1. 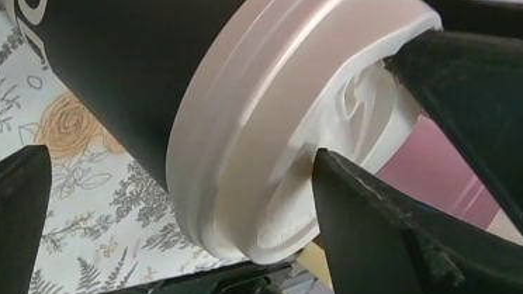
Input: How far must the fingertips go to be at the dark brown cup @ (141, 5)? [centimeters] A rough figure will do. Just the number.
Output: 4
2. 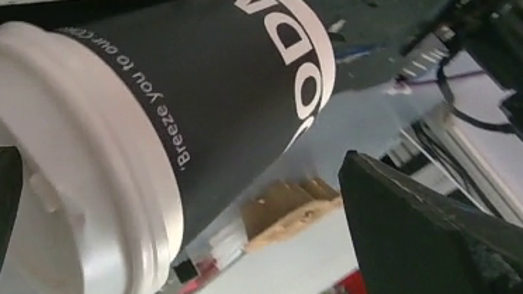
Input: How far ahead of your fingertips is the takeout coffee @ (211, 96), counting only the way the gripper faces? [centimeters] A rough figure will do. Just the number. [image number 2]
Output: 2
